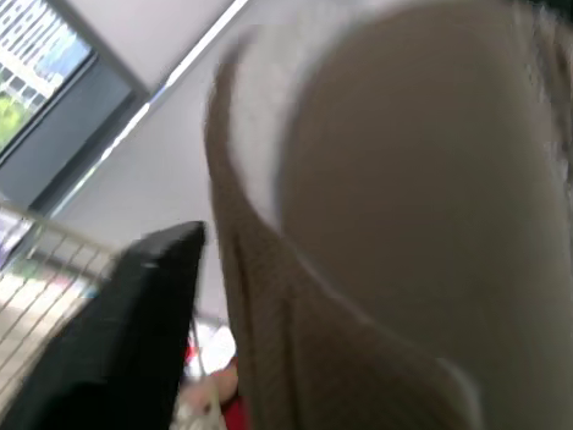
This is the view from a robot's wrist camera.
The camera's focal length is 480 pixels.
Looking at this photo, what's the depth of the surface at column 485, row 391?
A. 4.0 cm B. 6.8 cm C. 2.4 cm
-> B
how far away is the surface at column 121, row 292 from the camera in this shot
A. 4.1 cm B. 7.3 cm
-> B
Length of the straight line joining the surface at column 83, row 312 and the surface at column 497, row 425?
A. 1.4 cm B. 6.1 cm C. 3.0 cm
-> B
